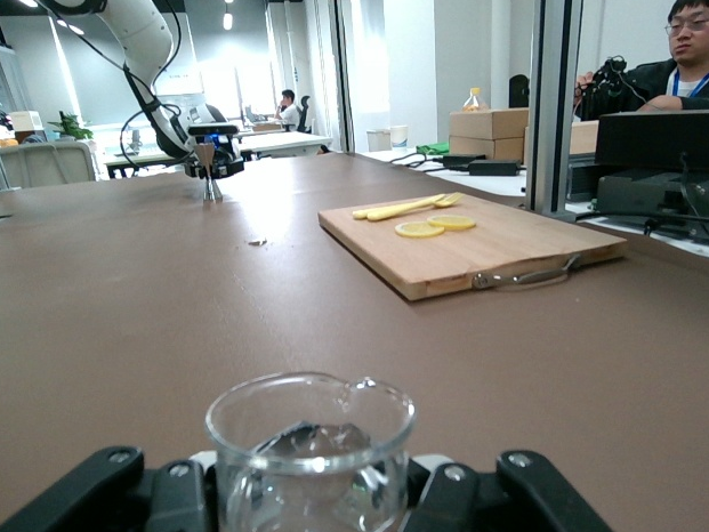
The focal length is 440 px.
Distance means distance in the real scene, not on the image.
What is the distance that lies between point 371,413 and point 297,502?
40 mm

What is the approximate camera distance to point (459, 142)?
4.194ft

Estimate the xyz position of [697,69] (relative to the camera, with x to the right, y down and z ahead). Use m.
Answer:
(1.111, -0.639, 1.413)

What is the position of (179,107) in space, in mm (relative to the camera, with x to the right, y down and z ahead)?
(-408, -370, 1036)

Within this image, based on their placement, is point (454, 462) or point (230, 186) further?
point (230, 186)

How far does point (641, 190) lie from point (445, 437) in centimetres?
46.3

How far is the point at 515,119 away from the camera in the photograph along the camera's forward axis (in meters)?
1.08

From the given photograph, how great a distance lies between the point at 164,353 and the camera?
0.33 m

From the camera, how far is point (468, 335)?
0.32 metres

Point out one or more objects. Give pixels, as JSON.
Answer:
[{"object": "small clear glass beaker", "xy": [313, 457]}]

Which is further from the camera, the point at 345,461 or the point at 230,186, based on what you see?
the point at 230,186

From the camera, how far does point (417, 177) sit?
100.9 cm

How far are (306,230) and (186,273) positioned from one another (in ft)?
0.64

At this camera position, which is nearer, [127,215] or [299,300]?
[299,300]

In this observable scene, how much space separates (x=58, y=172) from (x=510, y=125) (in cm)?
230.1

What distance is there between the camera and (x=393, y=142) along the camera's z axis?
5.553 feet

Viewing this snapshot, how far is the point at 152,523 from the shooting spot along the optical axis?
0.283 ft

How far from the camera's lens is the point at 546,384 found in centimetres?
25.4
